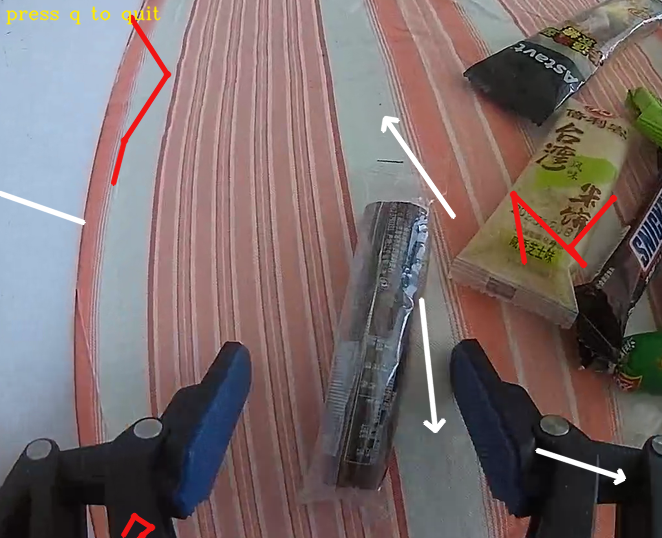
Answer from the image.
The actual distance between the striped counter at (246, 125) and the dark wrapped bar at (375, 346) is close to 0.112 m.
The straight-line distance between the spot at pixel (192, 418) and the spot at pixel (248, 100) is 0.144 m.
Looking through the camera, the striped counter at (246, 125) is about 0.166 m away.
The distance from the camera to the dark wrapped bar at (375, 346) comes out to 0.117 m.
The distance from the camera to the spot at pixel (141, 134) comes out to 0.176 m.
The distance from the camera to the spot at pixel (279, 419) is 0.123 m.
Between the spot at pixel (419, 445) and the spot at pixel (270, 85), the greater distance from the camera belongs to the spot at pixel (270, 85).
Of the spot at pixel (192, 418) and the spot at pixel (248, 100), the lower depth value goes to the spot at pixel (192, 418).
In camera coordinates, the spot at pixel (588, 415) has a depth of 0.108 m.
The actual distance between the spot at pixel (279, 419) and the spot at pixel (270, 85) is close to 0.145 m.
